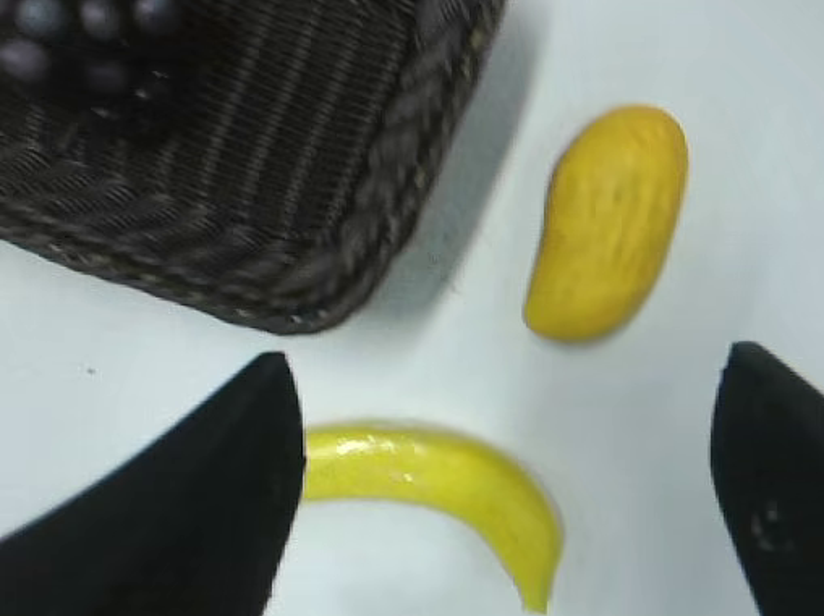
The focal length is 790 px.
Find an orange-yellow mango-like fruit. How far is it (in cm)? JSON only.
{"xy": [607, 222], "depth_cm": 32.8}
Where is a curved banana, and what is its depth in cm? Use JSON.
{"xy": [454, 487], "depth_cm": 34.0}
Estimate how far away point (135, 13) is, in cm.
33.6
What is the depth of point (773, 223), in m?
0.38
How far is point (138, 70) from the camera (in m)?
0.35
